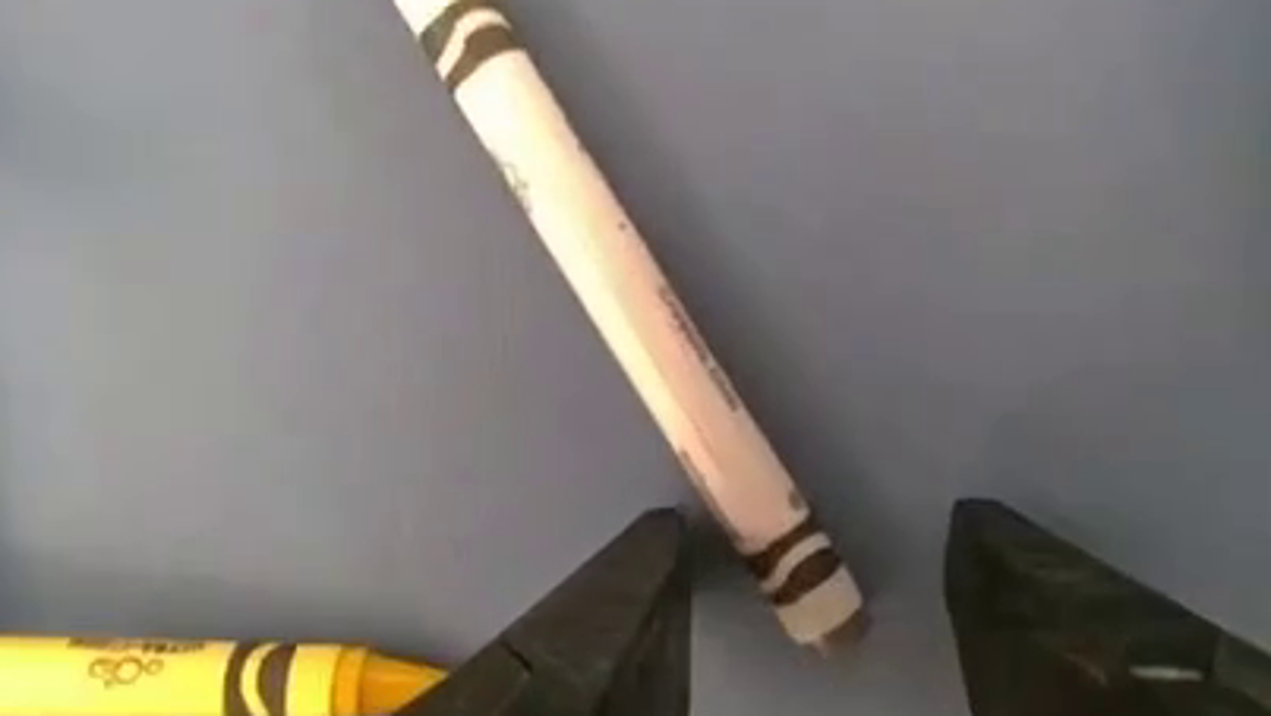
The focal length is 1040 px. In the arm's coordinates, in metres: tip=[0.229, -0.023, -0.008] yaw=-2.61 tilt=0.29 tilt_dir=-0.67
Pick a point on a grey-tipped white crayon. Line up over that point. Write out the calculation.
Grey-tipped white crayon: pixel (600, 241)
Where the gripper would land: (823, 572)
Error right in the picture ≈ -0.021 m
Error up in the picture ≈ 0.035 m
Picture right, in the arm's axes = (cos(yaw), sin(yaw)) = (cos(-2.61), sin(-2.61)) = (-0.862, -0.507)
Picture up, in the arm's axes = (-sin(yaw), cos(yaw)) = (0.507, -0.862)
Move = error right × picture right + error up × picture up = -0.021 × (-0.862, -0.507) + 0.035 × (0.507, -0.862) = (0.036, -0.020) m
Goal = tip + move = (0.229, -0.023) + (0.036, -0.020) = (0.265, -0.043) m
Distance to move = √(0.036² + (-0.020)²) = 0.041 m
Lined up before moving (within 0.02 m)? 0.041 ≥ 0.02, so no
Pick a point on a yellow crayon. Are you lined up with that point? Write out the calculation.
Yellow crayon: pixel (33, 679)
Where the gripper would land: (823, 572)
Error right in the picture ≈ -0.082 m
Error up in the picture ≈ -0.011 m
Picture right, in the arm's axes = (cos(yaw), sin(yaw)) = (cos(-2.61), sin(-2.61)) = (-0.862, -0.507)
Picture up, in the arm's axes = (-sin(yaw), cos(yaw)) = (0.507, -0.862)
Move = error right × picture right + error up × picture up = -0.082 × (-0.862, -0.507) + (-0.011) × (0.507, -0.862) = (0.065, 0.051) m
Goal = tip + move = (0.229, -0.023) + (0.065, 0.051) = (0.294, 0.028) m
Distance to move = √(0.065² + 0.051²) = 0.083 m
Lined up (within 0.02 m)? 0.083 ≥ 0.02, so no
